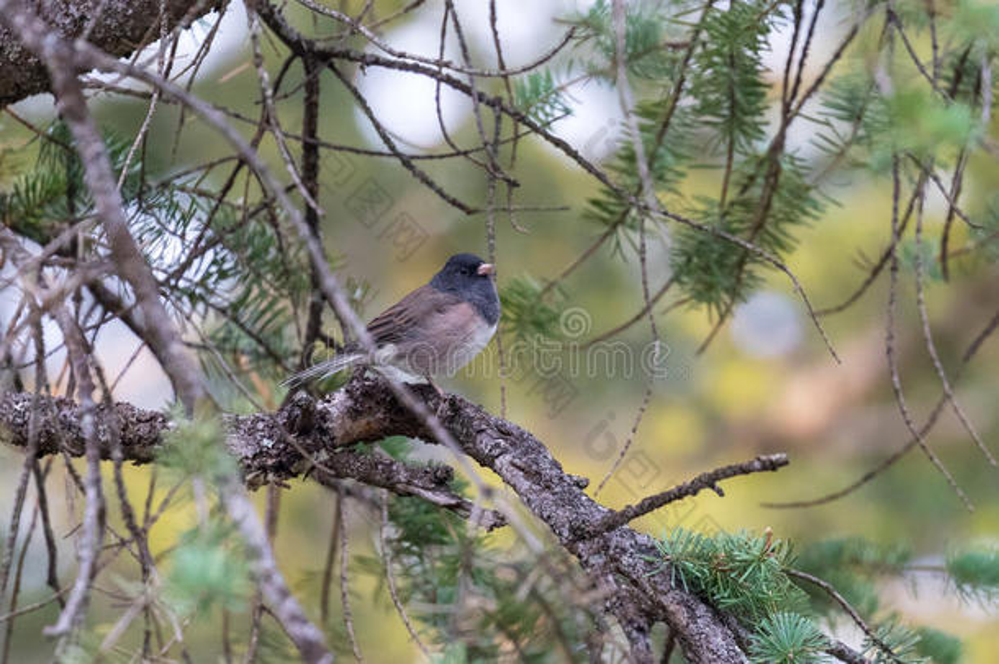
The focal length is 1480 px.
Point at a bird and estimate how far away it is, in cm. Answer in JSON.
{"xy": [426, 328], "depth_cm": 88.2}
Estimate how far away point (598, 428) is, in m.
1.073
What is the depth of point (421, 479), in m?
0.649
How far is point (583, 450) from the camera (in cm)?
109.2
